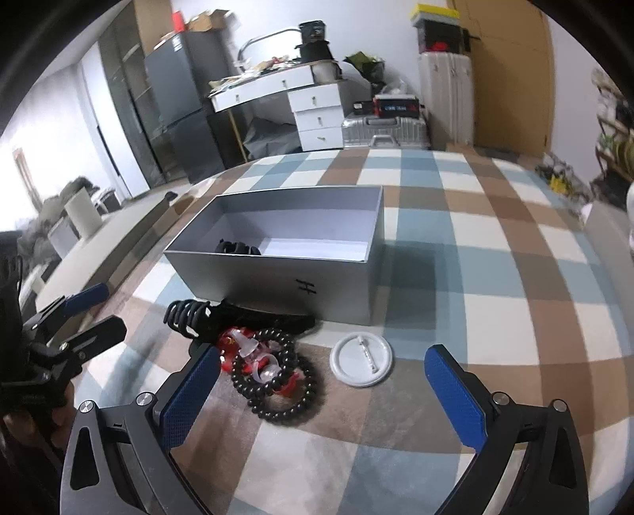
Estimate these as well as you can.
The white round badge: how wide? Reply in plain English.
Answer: That'd be about 4.4 centimetres.
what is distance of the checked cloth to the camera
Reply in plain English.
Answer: About 21.5 centimetres from the camera.
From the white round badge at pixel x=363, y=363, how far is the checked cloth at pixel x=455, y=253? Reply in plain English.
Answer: Looks like 14.3 centimetres.
